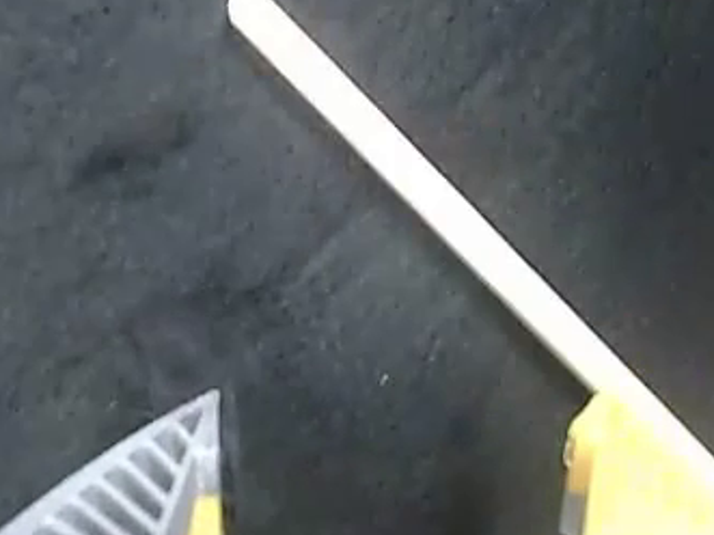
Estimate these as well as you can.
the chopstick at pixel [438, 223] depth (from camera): 14.3 cm.
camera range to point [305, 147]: 13.6 cm.
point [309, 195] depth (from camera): 13.7 cm.
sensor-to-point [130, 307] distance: 13.1 cm.
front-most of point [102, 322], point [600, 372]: Point [102, 322].
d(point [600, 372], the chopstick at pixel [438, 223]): 3.6 cm.
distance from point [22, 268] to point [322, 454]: 5.0 cm.
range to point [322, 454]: 14.2 cm.
